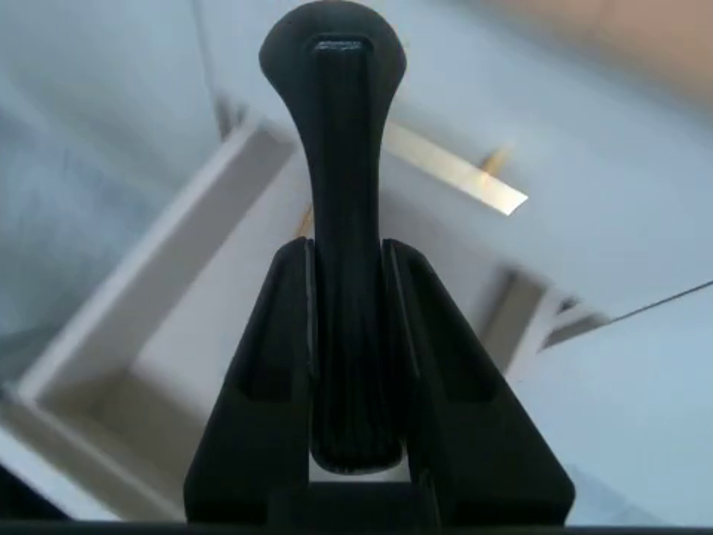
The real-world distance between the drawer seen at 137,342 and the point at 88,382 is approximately 64 mm.
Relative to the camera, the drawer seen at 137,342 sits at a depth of 492 mm.
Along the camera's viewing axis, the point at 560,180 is 321 mm out.
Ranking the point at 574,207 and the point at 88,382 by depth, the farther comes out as the point at 88,382.
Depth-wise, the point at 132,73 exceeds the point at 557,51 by 238 mm.
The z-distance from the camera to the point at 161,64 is 436 mm.
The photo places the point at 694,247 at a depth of 316 mm.
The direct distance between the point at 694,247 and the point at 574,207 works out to 72 mm.
